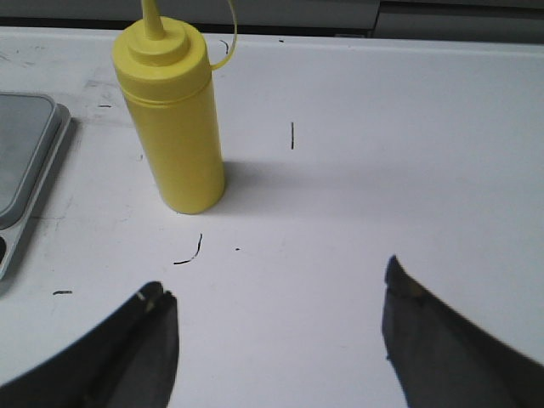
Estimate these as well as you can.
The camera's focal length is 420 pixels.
Between the spot at pixel column 215, row 365 and the spot at pixel column 76, row 35, the more distant from the lens is the spot at pixel column 76, row 35.
The distance between the lens and the spot at pixel column 499, row 110 is 473 millimetres.
From the viewpoint of this photo, the spot at pixel column 375, row 42 is 533 millimetres away.
In this image, the depth of the spot at pixel column 437, row 135 is roughly 452 millimetres.
The depth of the spot at pixel column 416, row 132 is 455 millimetres.
The distance from the spot at pixel column 416, row 132 to the spot at pixel column 499, row 110 is 104 millimetres.
From where the picture was taken, the spot at pixel column 84, row 149 is about 433 millimetres away.
